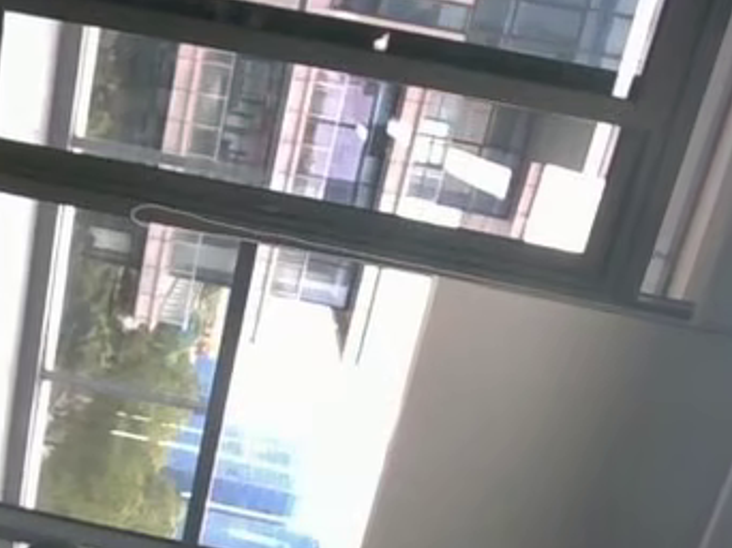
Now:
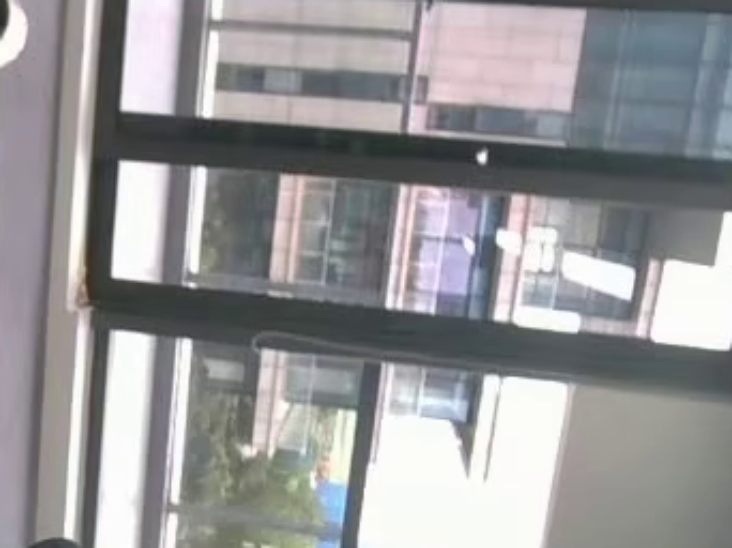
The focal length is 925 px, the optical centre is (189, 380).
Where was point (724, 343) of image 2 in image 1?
[580, 247]
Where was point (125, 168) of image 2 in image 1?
[11, 19]
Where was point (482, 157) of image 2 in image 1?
[381, 43]
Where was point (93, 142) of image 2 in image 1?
out of view
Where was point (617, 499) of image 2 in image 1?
[468, 389]
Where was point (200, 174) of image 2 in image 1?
[92, 33]
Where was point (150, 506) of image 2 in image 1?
[24, 371]
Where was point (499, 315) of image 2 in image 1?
[385, 205]
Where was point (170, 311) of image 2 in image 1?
[52, 176]
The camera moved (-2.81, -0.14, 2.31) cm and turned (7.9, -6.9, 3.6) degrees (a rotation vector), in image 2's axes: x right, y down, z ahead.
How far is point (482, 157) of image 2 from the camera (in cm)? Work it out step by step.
In image 1: (381, 43)
Lens distortion: small
With the camera's turn undone = (381, 43) rotated by (-7.9, 6.9, -3.6) degrees = (473, 159)
Shift in x = 473 − 482 = -9 px, too small to triangulate
Depth by eye ≈ 222.4 cm
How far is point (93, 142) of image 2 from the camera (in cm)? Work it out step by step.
In image 1: out of view, so can't triangulate
Depth by eye ≈ 234.3 cm
